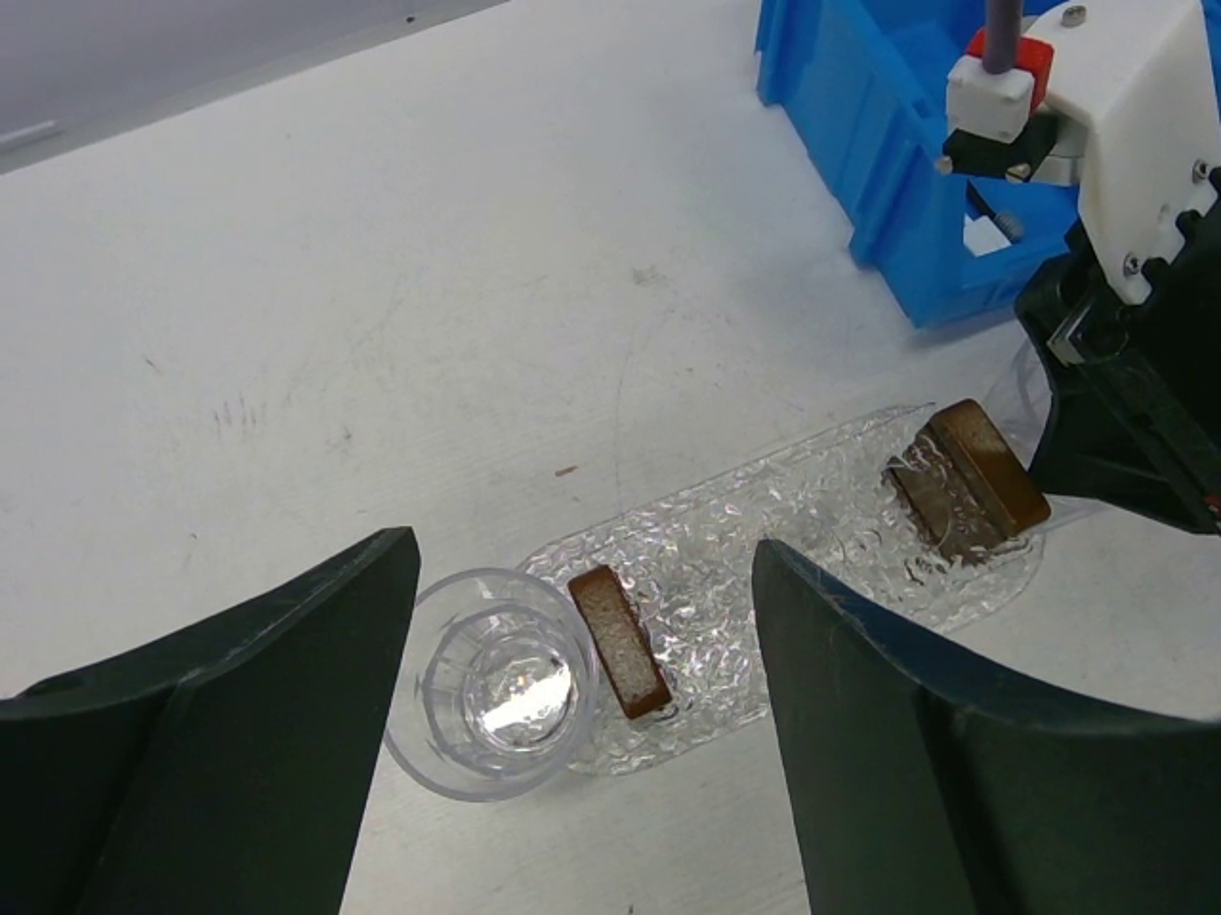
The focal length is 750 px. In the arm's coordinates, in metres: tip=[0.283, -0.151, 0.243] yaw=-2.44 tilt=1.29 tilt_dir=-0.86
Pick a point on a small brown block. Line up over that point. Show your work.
Small brown block: at (620, 639)
Spot straight below the gripper: (610, 664)
Offset right in the image ≈ 0.003 m
Offset up in the image ≈ 0.010 m
Image right, in the arm's axes = (cos(yaw), sin(yaw)) = (cos(-2.44), sin(-2.44)) = (-0.764, -0.645)
Image up, in the arm's axes = (-sin(yaw), cos(yaw)) = (0.645, -0.764)
Move = offset right * image right + offset up * image up = 0.003 * (-0.764, -0.645) + 0.010 * (0.645, -0.764) = (0.004, -0.010) m
New position = tip + move = (0.283, -0.151) + (0.004, -0.010) = (0.287, -0.161) m
Length of the move = sqrt(0.004^2 + (-0.010)^2) = 0.011 m
Lined up before moving (within 0.02 m)? 0.011 < 0.02, so yes
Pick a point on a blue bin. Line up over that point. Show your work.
Blue bin: at (853, 67)
Spot straight below the gripper: (610, 664)
Offset right in the image ≈ 0.120 m
Offset up in the image ≈ 0.291 m
Image right, in the arm's axes = (cos(yaw), sin(yaw)) = (cos(-2.44), sin(-2.44)) = (-0.764, -0.645)
Image up, in the arm's axes = (-sin(yaw), cos(yaw)) = (0.645, -0.764)
Move = offset right * image right + offset up * image up = 0.120 * (-0.764, -0.645) + 0.291 * (0.645, -0.764) = (0.096, -0.300) m
New position = tip + move = (0.283, -0.151) + (0.096, -0.300) = (0.379, -0.451) m
Length of the move = sqrt(0.096^2 + (-0.300)^2) = 0.315 m
Lined up before moving (within 0.02 m)? 0.315 >= 0.02, so no
